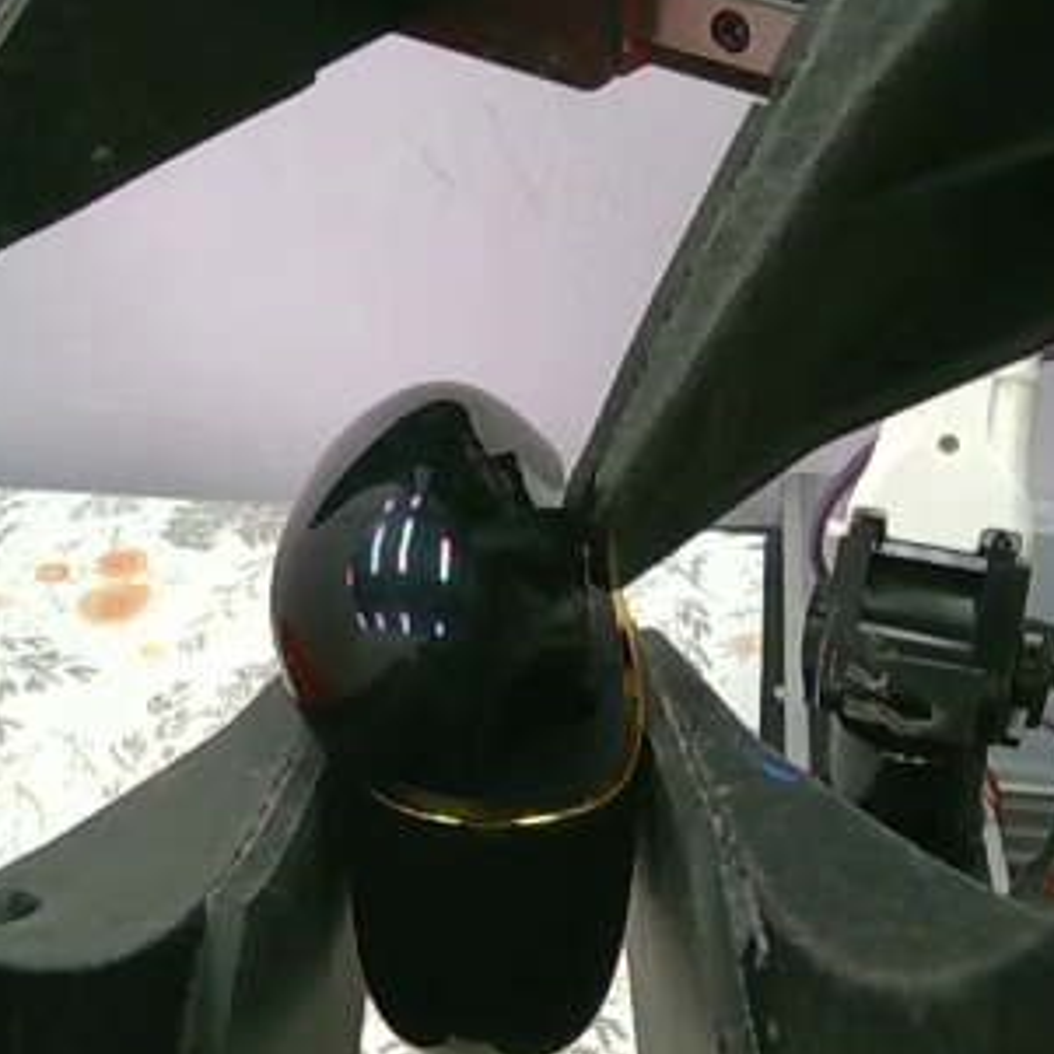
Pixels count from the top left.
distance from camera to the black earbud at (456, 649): 10 cm
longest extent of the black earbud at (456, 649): 6 cm
